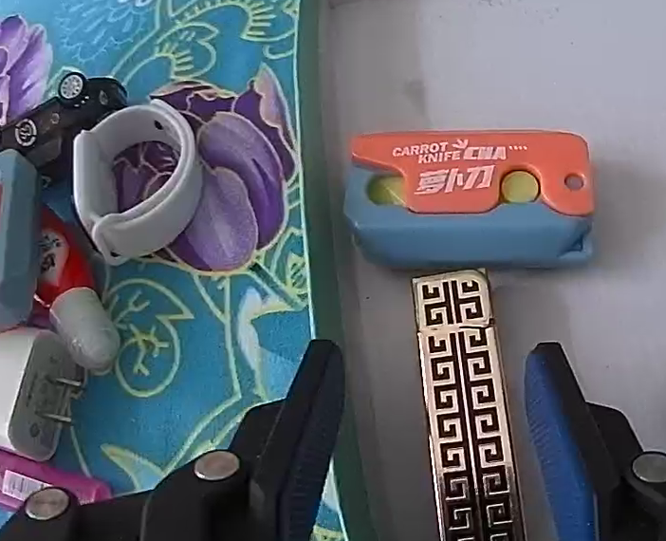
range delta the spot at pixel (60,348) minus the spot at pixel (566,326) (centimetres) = 3.0
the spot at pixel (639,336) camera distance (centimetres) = 14.4
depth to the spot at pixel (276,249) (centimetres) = 18.9
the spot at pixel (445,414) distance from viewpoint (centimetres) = 13.7
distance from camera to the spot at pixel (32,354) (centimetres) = 16.8
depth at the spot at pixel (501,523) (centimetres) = 12.2
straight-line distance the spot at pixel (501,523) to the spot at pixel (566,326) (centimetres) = 5.9
